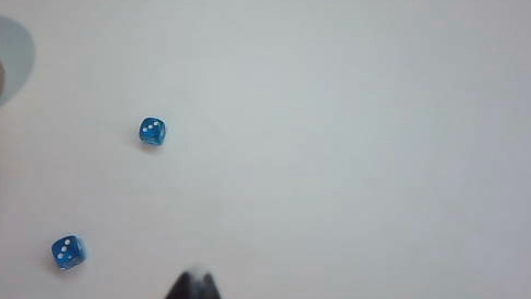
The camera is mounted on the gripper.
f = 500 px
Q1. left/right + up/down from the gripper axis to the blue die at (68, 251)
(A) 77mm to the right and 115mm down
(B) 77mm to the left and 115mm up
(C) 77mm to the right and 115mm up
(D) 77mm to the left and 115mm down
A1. (D)

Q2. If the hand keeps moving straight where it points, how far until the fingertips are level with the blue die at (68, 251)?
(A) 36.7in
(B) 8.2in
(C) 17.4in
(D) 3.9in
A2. (D)

